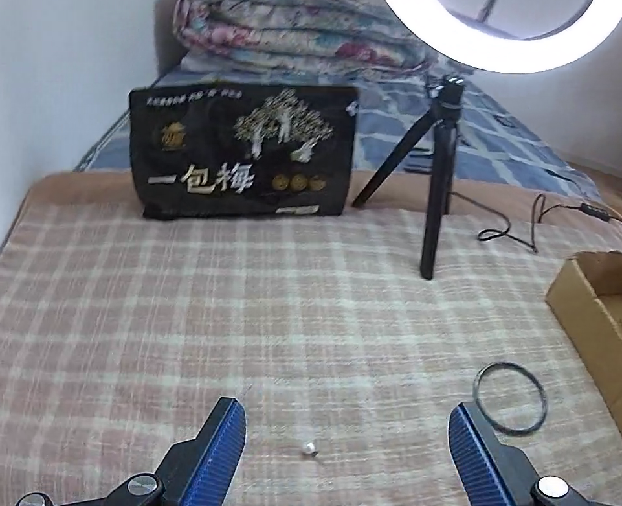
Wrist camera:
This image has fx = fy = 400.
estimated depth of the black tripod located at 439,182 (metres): 0.377
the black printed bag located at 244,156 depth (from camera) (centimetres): 40.1
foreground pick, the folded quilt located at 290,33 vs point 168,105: point 168,105
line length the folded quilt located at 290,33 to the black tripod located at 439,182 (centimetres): 77.8
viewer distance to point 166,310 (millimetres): 322
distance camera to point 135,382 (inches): 10.4
